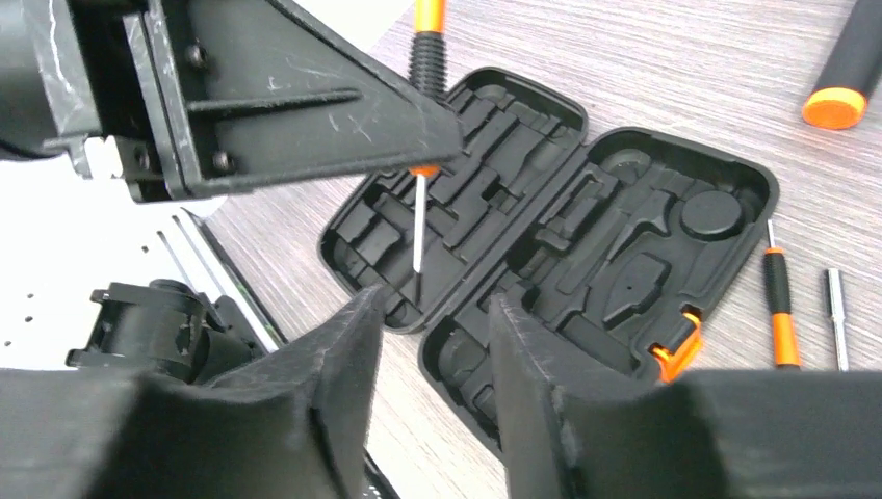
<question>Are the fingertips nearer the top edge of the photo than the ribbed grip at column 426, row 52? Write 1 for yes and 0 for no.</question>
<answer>0</answer>
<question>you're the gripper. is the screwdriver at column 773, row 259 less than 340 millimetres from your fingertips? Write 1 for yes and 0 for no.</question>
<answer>1</answer>
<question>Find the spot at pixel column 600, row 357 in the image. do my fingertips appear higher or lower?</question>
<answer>Higher</answer>
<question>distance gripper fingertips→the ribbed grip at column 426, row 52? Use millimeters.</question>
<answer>About 81 millimetres</answer>
